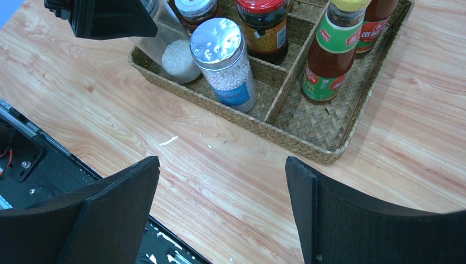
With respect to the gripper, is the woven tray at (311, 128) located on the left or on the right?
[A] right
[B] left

A

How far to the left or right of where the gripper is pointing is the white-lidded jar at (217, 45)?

0.8cm left

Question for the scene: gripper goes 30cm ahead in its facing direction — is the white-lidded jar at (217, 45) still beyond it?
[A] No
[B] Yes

A

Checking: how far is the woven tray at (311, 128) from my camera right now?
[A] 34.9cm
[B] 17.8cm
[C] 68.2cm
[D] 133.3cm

A

